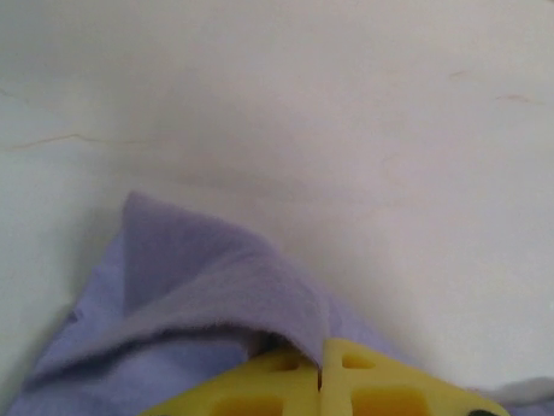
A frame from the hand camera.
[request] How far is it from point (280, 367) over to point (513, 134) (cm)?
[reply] 21.9
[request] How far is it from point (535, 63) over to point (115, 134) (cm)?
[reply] 22.7
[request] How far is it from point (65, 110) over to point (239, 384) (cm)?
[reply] 13.4
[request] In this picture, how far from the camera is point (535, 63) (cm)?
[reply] 25.4
